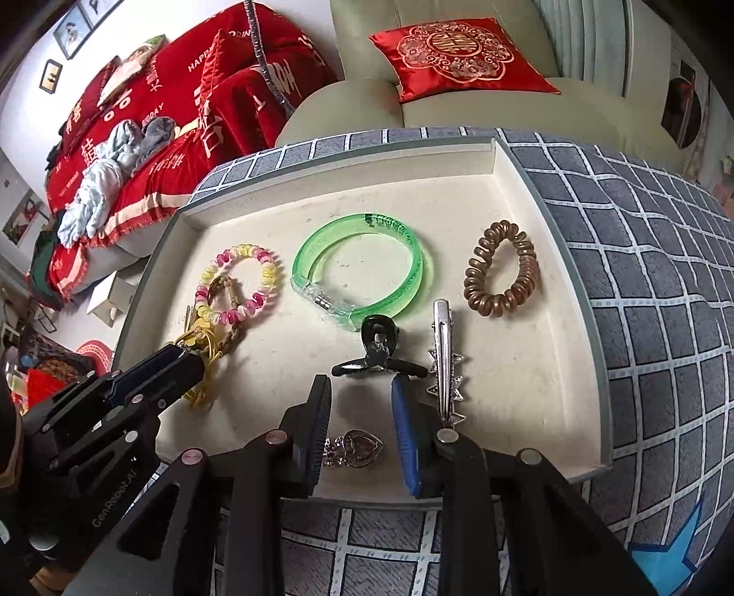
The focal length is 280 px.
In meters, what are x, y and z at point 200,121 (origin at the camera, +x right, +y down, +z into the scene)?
(-0.429, -0.517, 0.539)

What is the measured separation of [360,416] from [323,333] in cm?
4.9

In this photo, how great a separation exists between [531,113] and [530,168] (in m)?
0.38

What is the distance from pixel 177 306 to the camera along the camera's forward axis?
19.9 centimetres

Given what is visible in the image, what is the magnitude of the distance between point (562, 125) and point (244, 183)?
555 mm

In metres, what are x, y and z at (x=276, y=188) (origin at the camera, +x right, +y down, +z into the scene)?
(-0.067, -0.101, 0.207)

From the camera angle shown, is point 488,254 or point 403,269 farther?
point 403,269

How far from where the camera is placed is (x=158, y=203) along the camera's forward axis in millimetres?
735

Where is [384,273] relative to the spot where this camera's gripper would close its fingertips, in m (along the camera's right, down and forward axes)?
(0.013, -0.059, 0.032)

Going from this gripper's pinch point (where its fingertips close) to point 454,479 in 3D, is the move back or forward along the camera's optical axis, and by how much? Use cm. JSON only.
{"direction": "back", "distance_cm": 7.0}

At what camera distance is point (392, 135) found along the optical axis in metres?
0.24

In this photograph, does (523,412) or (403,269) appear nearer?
(523,412)

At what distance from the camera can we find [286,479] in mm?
65

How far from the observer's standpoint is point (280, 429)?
0.268 ft

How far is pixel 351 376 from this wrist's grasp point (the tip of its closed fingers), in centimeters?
1.1

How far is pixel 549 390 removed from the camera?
4.31 inches

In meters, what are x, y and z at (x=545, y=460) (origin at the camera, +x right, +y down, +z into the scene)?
(0.054, 0.043, 0.061)

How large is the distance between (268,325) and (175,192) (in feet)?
2.88

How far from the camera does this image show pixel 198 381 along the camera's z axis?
139 mm

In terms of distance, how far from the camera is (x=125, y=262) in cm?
105.8

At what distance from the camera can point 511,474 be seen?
6.1cm

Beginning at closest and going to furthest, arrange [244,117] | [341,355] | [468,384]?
[468,384] < [341,355] < [244,117]

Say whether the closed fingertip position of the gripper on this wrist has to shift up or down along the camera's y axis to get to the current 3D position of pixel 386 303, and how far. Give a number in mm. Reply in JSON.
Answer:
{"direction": "up", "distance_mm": 41}

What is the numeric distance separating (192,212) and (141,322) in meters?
0.11

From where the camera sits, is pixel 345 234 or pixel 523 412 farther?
pixel 345 234

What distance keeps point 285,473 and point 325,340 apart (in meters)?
0.09

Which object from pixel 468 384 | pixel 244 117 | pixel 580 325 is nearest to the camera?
pixel 580 325
